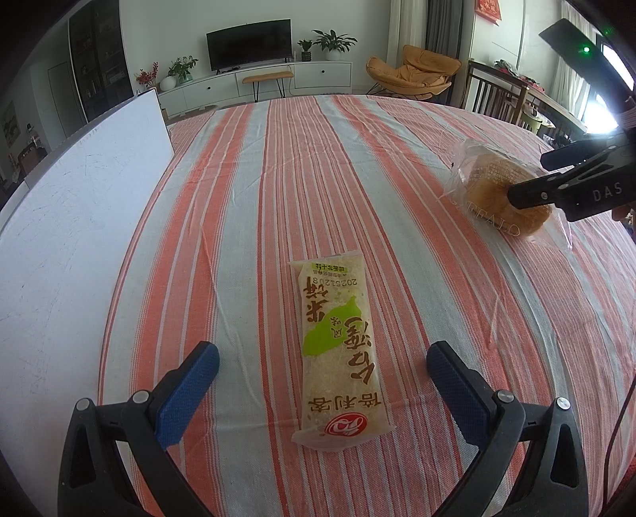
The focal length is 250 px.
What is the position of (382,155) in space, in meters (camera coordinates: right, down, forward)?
(0.063, -0.121, 0.225)

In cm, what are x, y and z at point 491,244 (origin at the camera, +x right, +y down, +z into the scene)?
(13.0, -2.2, 15.4)

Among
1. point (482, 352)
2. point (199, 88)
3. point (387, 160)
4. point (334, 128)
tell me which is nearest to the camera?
point (482, 352)

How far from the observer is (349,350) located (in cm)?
9.6

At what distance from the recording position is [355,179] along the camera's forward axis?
19.6cm

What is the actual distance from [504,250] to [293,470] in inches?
7.79

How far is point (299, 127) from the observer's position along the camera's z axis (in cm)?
27.0

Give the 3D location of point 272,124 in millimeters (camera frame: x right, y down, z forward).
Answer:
(-65, -200, 282)

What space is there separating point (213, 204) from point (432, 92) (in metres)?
1.948

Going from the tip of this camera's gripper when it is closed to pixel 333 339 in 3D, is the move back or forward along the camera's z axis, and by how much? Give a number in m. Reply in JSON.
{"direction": "back", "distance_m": 0.032}

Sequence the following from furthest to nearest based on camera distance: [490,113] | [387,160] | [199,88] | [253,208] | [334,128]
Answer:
1. [199,88]
2. [490,113]
3. [334,128]
4. [387,160]
5. [253,208]

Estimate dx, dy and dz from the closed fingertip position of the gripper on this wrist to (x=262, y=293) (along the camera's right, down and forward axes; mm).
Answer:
(-32, -24, 1)

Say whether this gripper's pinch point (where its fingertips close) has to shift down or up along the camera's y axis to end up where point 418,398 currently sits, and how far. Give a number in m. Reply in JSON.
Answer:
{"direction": "down", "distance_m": 0.023}

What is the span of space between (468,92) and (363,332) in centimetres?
259.4

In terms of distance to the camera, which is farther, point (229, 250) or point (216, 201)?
point (216, 201)

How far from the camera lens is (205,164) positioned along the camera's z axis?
8.76 inches

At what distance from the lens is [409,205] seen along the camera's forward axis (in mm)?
177

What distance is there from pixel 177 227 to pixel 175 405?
5.67 inches

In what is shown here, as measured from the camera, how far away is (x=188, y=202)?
0.184 m

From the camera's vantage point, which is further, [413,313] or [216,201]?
[216,201]

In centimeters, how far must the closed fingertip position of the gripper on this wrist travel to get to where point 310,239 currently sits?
6.2

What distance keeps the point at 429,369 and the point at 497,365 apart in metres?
0.045

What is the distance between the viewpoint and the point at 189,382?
7.9 centimetres

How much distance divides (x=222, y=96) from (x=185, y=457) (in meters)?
2.823

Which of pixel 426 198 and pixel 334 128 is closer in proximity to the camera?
pixel 426 198

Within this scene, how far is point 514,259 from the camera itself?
146mm

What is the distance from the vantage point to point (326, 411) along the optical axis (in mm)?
82
